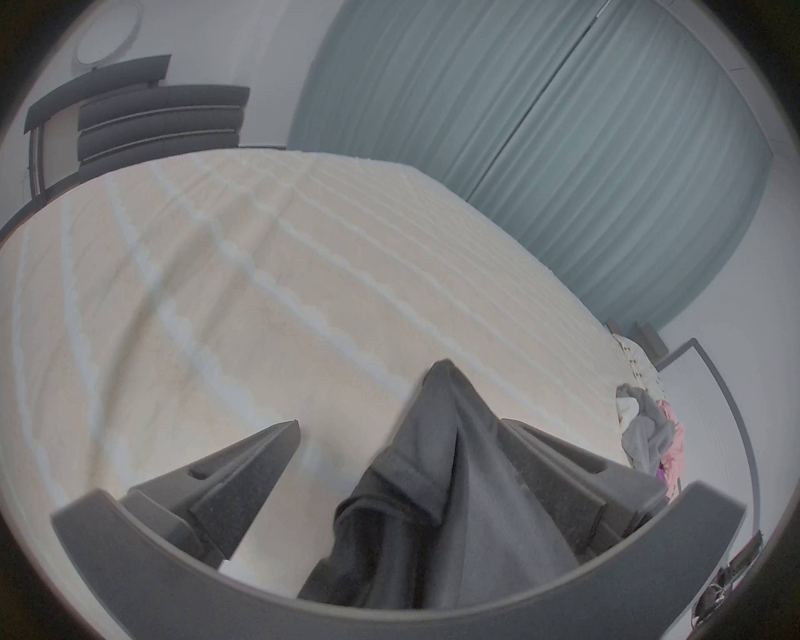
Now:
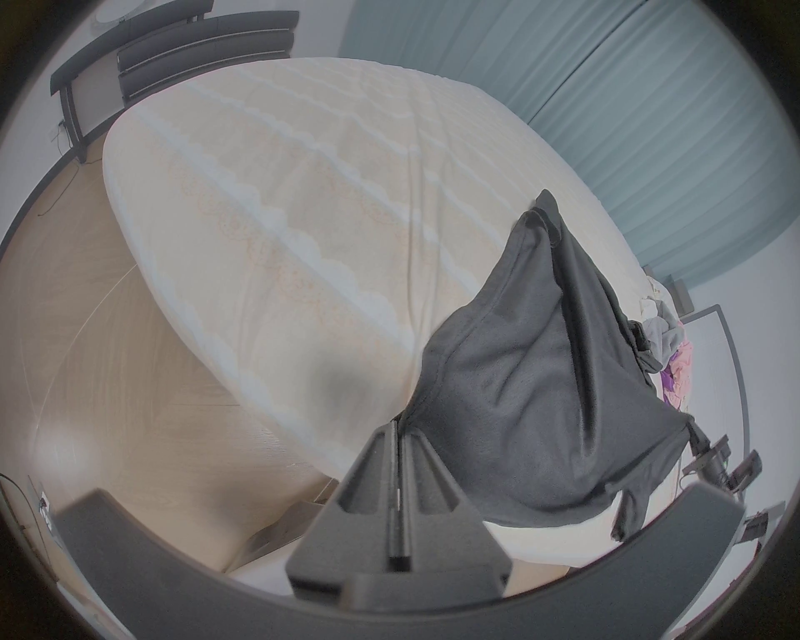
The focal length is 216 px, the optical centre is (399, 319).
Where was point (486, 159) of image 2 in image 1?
[315, 317]
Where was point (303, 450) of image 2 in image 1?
out of view
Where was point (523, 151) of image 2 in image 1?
[440, 246]
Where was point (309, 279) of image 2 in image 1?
out of view
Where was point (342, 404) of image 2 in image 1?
out of view
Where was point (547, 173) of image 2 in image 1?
[476, 273]
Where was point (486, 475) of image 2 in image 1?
out of view
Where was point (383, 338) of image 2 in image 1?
out of view
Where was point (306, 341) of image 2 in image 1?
out of view
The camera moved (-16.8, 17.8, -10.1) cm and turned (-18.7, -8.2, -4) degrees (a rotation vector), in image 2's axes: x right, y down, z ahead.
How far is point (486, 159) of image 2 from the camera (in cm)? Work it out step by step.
Match in image 1: (315, 317)
Lens distortion: too large to triangulate
Depth by eye ≈ 25.9 cm
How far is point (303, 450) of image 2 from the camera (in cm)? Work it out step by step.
Match in image 1: out of view, so can't triangulate
Depth by eye ≈ 9.8 cm
